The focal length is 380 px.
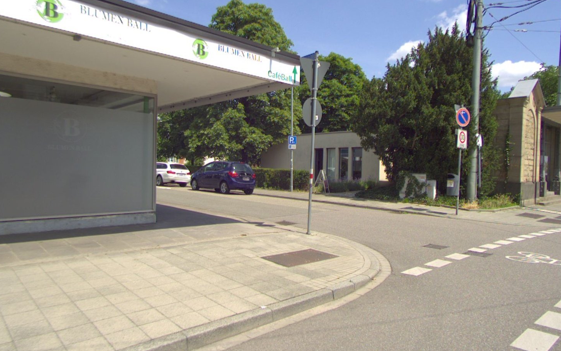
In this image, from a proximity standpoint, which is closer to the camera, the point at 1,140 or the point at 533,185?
the point at 1,140

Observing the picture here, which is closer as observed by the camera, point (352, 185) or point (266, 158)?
point (352, 185)

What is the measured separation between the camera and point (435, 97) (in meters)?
17.5

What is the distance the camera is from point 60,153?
22.8 feet

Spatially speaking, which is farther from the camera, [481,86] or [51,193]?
[481,86]

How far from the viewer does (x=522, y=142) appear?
16550mm

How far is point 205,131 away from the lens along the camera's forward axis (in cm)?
2637

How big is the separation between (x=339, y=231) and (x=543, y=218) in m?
8.21

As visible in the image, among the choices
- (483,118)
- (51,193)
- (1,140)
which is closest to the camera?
(1,140)

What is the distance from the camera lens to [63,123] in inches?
273

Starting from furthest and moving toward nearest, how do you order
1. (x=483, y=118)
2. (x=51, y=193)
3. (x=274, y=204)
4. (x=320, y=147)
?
1. (x=320, y=147)
2. (x=483, y=118)
3. (x=274, y=204)
4. (x=51, y=193)

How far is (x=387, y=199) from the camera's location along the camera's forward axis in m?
15.9

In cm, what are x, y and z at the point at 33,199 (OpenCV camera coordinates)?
(-443, 41, 663)

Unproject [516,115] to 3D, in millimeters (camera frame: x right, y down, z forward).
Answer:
(9871, -2436, 16717)

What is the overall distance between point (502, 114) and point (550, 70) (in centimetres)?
1775

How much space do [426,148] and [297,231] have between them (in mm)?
10814

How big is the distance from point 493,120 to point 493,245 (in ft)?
32.7

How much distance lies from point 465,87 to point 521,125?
11.5 feet

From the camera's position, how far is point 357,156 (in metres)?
29.6

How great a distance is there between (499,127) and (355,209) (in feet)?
28.2

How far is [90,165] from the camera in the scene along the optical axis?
24.0ft

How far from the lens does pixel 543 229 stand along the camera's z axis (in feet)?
32.6

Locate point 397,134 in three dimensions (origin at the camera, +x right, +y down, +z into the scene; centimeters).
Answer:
(476, -159, 1593)
